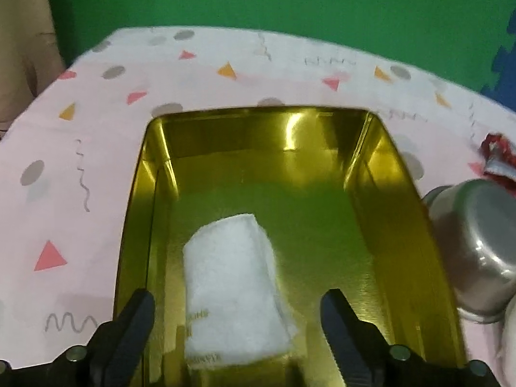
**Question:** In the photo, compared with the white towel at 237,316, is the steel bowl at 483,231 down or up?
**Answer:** up

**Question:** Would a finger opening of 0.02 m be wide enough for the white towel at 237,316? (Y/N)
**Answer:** N

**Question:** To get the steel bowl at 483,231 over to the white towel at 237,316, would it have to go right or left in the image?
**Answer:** left

